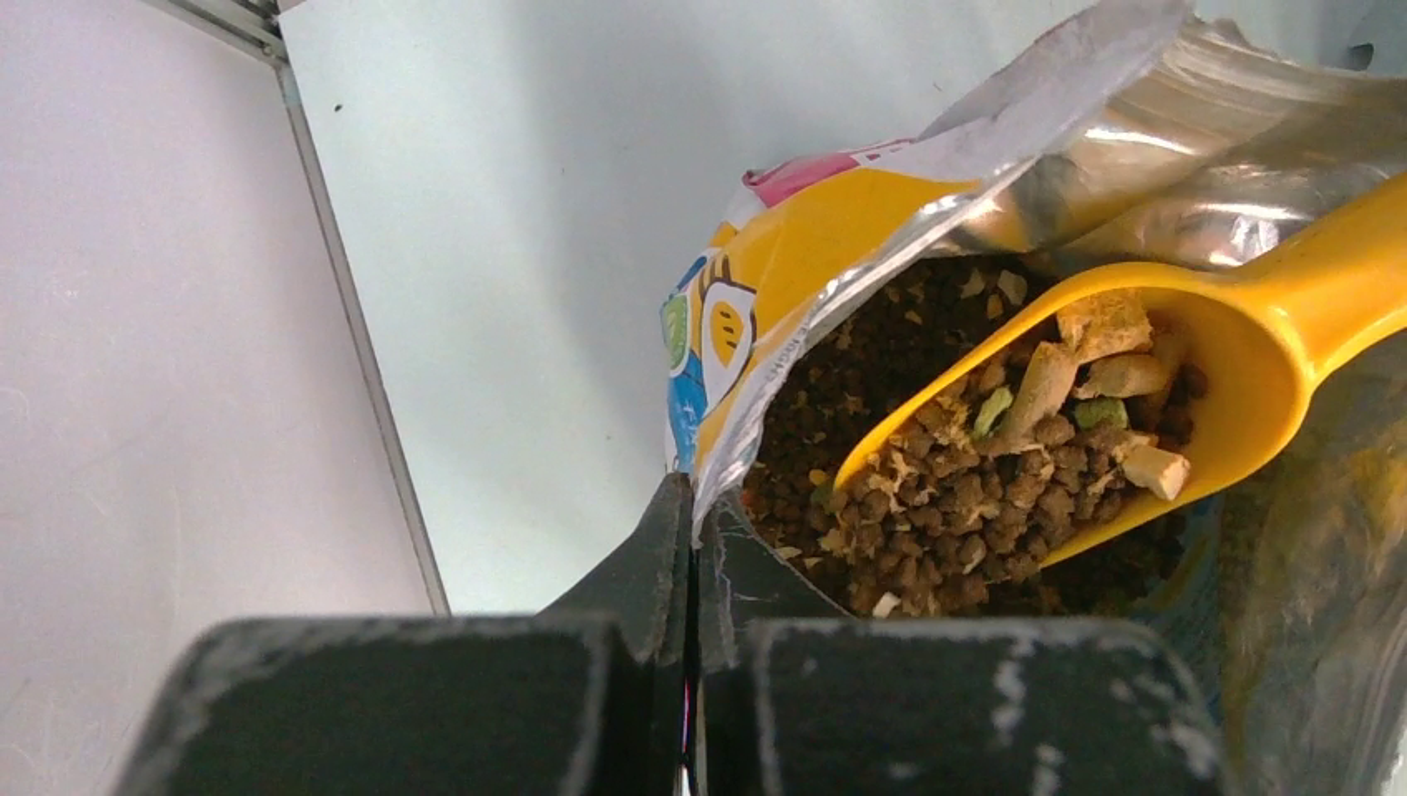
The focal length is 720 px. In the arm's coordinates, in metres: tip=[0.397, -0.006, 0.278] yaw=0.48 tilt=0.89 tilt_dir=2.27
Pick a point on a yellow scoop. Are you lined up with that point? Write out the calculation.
Yellow scoop: pixel (1278, 330)
Going straight down, the gripper lands at: (821, 419)
Offset right in the image ~ 0.114 m
Offset up in the image ~ 0.032 m
Image right, in the arm's axes = (cos(yaw), sin(yaw)) = (cos(0.48), sin(0.48)) = (0.887, 0.462)
Image up, in the arm's axes = (-sin(yaw), cos(yaw)) = (-0.462, 0.887)
Move = offset right * image right + offset up * image up = 0.114 * (0.887, 0.462) + 0.032 * (-0.462, 0.887) = (0.086, 0.081) m
New position = tip + move = (0.397, -0.006) + (0.086, 0.081) = (0.483, 0.075) m
Distance to move = sqrt(0.086**2 + 0.081**2) = 0.118 m
Lined up (within 0.02 m)? 0.118 >= 0.02, so no
